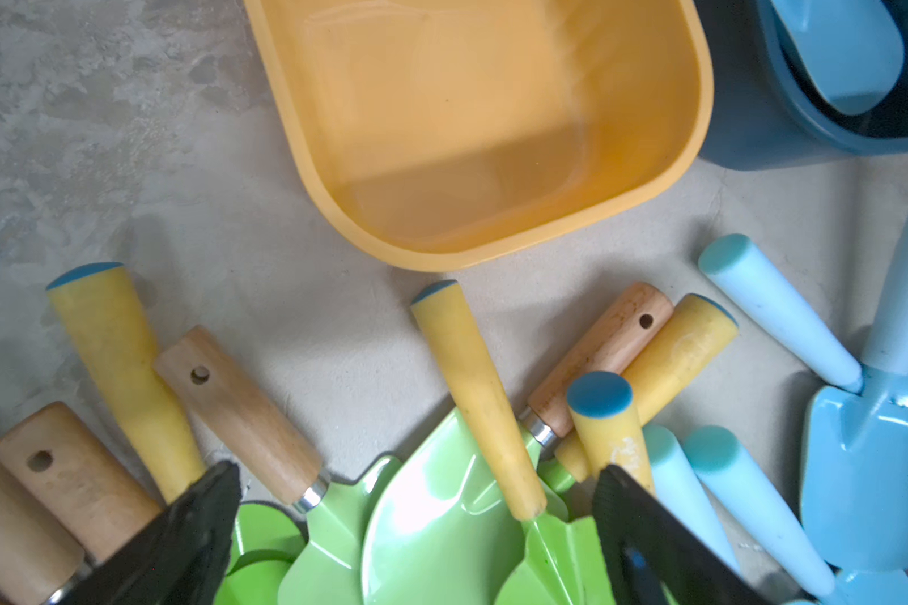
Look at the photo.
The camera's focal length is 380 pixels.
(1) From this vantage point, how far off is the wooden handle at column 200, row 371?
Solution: 15.5 cm
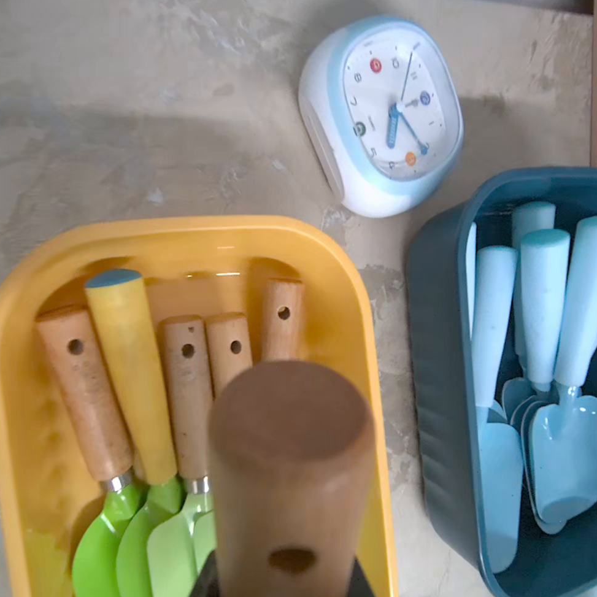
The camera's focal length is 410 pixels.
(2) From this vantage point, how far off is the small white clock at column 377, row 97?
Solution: 23.0 cm
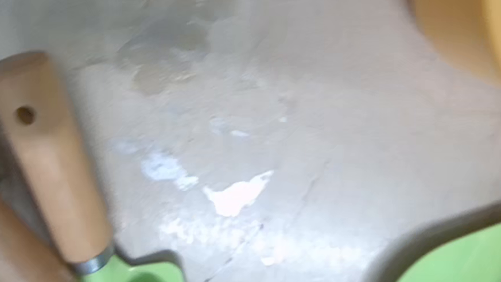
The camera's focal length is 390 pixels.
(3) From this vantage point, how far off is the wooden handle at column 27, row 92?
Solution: 12.8 cm
